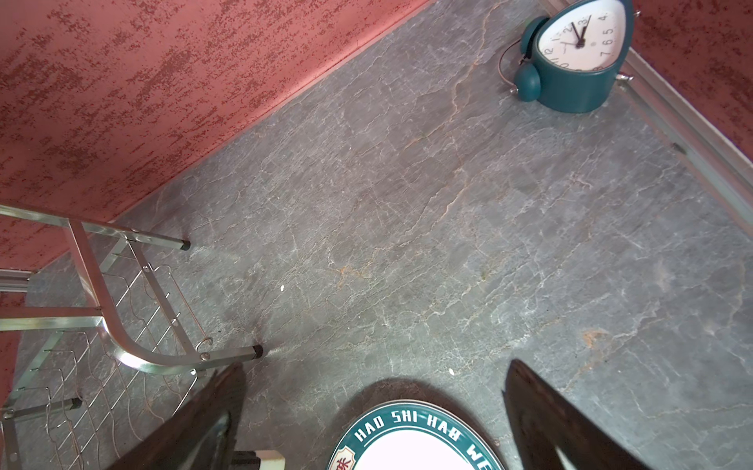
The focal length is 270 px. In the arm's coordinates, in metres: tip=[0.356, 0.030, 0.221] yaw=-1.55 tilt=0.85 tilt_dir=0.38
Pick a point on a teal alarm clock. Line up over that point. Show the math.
Teal alarm clock: at (575, 53)
Going straight down, the gripper lands at: (443, 340)
Offset right in the picture ~ 0.148 m
Offset up in the picture ~ 0.239 m
Picture right, in the arm's axes = (cos(yaw), sin(yaw)) = (cos(-1.55), sin(-1.55)) = (0.021, -1.000)
Picture up, in the arm's axes = (-sin(yaw), cos(yaw)) = (1.000, 0.021)
Move = offset right * picture right + offset up * picture up = 0.148 * (0.021, -1.000) + 0.239 * (1.000, 0.021) = (0.242, -0.143) m
Target = tip + move = (0.356, 0.030) + (0.242, -0.143) = (0.598, -0.113) m
Distance to move = sqrt(0.242**2 + (-0.143)**2) = 0.281 m
Lined up already (within 0.02 m)? 0.281 >= 0.02, so no
